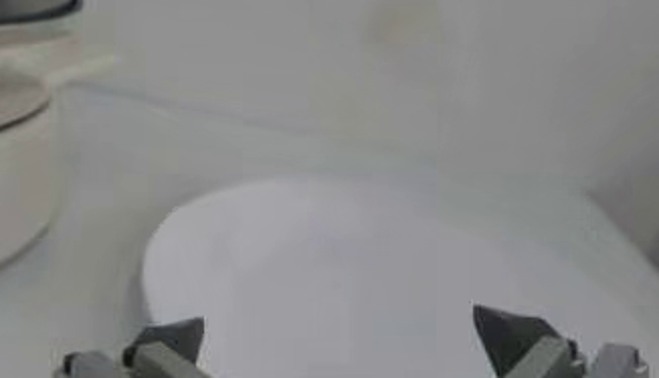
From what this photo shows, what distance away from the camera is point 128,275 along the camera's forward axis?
41.4 cm

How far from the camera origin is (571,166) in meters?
0.761

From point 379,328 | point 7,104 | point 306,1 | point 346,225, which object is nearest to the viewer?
point 7,104

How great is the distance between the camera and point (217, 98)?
0.732 meters

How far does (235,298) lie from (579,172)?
50.0 centimetres

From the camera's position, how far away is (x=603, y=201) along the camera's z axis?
776 mm

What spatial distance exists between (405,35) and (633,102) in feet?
0.862

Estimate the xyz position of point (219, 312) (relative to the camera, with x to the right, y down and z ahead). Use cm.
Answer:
(-6.4, 7.1, 38.7)

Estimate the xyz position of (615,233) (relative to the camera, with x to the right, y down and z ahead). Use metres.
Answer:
(0.282, 0.044, 0.667)

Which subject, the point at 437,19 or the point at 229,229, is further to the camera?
the point at 437,19

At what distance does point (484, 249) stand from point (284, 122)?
0.303 meters

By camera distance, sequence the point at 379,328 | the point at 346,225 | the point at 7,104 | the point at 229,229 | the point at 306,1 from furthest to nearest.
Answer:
the point at 306,1 > the point at 346,225 > the point at 229,229 > the point at 379,328 > the point at 7,104

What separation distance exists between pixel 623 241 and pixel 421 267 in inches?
10.59

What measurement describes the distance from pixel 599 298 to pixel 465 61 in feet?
1.089

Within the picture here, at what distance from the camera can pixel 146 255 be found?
38.3cm

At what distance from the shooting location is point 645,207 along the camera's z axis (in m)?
0.778

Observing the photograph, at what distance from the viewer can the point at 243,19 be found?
2.307ft

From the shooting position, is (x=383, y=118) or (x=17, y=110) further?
(x=383, y=118)

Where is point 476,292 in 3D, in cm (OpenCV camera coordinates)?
(10.4, 7.3, 48.2)

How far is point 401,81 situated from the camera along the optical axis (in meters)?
0.727

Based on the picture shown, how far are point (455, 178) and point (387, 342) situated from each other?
13.82 inches

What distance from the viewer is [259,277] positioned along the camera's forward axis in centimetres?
43.6

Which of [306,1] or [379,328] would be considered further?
[306,1]
